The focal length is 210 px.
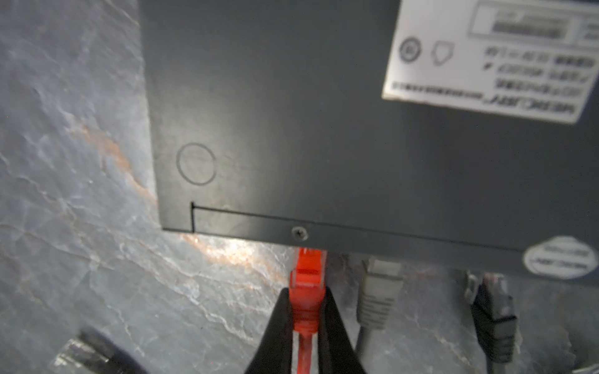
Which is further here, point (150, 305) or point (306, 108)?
point (150, 305)

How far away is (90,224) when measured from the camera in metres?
0.10

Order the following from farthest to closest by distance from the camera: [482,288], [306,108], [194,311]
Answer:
[194,311] → [482,288] → [306,108]

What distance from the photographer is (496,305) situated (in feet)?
0.26

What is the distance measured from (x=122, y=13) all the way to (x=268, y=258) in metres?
0.10

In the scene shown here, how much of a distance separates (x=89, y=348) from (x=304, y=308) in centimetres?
12.8

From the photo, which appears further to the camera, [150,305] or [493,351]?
[150,305]

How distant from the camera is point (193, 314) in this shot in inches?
4.18

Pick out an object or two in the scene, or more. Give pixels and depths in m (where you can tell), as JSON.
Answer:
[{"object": "grey plug", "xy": [377, 291], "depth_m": 0.075}, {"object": "black plug", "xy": [492, 321], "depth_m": 0.082}, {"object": "switch", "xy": [291, 113]}]

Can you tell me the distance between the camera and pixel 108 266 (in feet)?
0.33

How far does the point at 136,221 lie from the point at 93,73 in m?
0.06

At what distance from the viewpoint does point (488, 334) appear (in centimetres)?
8.5

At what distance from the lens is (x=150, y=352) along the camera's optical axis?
0.12 m

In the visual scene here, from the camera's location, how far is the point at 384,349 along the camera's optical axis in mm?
106

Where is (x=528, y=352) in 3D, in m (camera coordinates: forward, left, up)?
(0.102, -0.109, -0.079)

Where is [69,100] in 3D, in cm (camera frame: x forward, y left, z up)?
(7.9, 8.8, 2.8)

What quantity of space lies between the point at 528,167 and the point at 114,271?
163 mm

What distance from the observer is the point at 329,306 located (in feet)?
0.26
